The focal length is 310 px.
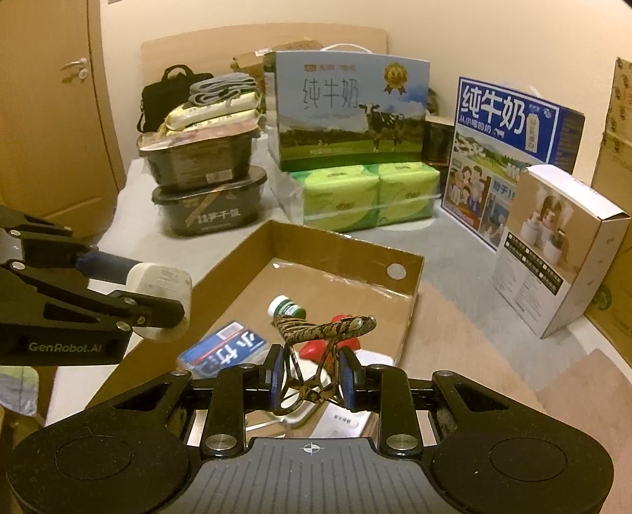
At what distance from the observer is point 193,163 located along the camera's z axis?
446 millimetres

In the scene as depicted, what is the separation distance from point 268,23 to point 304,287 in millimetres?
1479

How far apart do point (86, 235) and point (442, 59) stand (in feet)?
7.00

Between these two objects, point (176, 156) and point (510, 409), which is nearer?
point (510, 409)

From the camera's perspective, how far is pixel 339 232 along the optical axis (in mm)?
513

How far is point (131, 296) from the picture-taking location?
13.5 cm

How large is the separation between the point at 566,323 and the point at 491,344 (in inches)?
5.92

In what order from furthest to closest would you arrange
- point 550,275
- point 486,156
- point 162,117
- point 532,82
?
point 162,117 → point 532,82 → point 486,156 → point 550,275

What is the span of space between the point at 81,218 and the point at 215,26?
126.6cm

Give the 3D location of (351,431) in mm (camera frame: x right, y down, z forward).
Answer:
(30, 144, 227)

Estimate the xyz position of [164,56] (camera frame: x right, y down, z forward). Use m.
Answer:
(-0.711, -0.972, 1.113)

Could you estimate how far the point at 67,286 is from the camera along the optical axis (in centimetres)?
9.5

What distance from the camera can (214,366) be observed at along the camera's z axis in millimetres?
253

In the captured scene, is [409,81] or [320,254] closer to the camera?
[320,254]

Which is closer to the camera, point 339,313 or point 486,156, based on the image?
point 339,313

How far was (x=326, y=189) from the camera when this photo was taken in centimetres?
45.6

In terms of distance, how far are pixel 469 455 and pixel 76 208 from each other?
1.92 meters

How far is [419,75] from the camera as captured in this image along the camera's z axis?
1.478 feet

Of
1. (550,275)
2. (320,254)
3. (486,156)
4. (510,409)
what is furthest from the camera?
(486,156)

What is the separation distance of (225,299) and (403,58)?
46.9cm

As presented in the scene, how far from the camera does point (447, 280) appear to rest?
0.41 m

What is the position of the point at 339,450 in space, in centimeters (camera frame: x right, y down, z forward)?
(0.5, 3.9, 5.3)

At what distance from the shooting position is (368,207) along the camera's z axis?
0.50m
